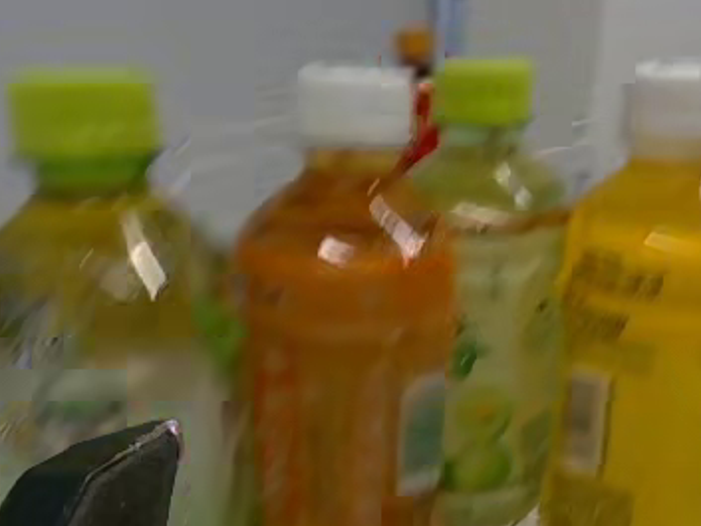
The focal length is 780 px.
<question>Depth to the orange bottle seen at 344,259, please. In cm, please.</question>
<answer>19.2 cm</answer>
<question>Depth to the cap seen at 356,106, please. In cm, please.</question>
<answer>20.2 cm</answer>
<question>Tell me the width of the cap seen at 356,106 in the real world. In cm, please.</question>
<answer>2.2 cm</answer>
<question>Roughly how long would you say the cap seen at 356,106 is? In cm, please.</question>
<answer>3.0 cm</answer>
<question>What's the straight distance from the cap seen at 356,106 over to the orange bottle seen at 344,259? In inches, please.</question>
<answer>1.7 in</answer>
